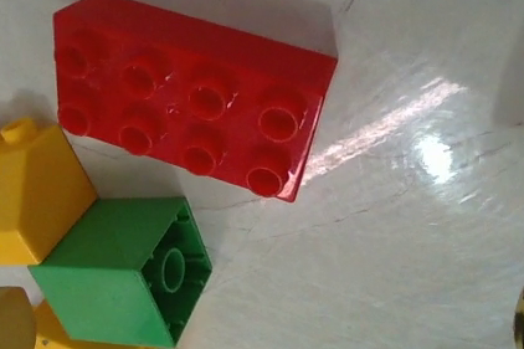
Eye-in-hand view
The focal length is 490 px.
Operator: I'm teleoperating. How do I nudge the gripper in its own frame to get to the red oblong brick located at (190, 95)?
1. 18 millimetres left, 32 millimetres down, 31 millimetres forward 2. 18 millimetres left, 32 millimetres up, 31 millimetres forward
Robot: 2. 18 millimetres left, 32 millimetres up, 31 millimetres forward
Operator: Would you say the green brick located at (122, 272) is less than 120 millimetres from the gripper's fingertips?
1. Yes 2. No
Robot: 1. Yes
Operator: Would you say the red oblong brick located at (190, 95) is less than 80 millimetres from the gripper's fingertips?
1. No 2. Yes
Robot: 2. Yes
